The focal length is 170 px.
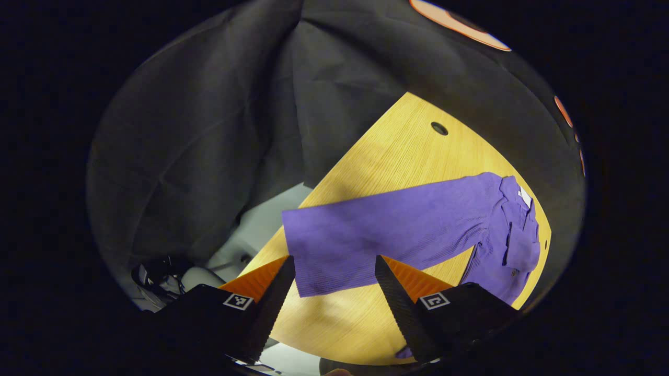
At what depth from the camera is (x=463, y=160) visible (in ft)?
1.080

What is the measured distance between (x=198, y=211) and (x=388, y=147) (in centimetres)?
68.5

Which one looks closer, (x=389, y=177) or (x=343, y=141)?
(x=389, y=177)

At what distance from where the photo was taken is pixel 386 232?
233 mm

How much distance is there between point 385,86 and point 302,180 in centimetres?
78.4

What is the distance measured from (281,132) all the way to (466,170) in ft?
2.392

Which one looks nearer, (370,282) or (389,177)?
(370,282)

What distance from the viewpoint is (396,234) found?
0.232 meters

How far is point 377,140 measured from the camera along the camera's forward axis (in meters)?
0.321

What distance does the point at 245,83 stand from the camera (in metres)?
0.350

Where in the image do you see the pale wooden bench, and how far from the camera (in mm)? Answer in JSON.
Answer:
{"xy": [397, 156], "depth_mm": 305}

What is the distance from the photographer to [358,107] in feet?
1.965

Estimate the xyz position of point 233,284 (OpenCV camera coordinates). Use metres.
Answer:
(-0.069, 0.073, 0.083)

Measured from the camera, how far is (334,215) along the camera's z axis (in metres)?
0.239

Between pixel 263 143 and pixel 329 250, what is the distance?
2.000 feet

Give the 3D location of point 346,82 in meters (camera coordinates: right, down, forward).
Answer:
(0.049, -0.474, 0.512)

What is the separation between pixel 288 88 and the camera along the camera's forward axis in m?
0.524

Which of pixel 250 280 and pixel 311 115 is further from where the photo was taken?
pixel 311 115

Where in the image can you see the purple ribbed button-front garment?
(502, 245)
